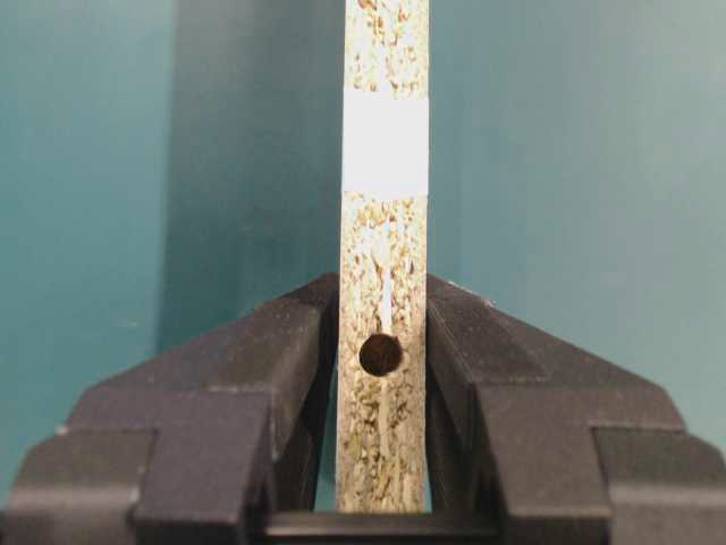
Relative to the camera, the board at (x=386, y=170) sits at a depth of 12.6 cm.
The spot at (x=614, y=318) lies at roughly 16.0 cm from the camera.
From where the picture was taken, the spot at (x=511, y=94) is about 16.3 cm away.
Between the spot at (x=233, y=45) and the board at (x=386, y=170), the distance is 5.9 cm.
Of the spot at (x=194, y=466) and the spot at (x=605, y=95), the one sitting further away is the spot at (x=605, y=95).
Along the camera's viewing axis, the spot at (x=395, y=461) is 12.8 cm out.
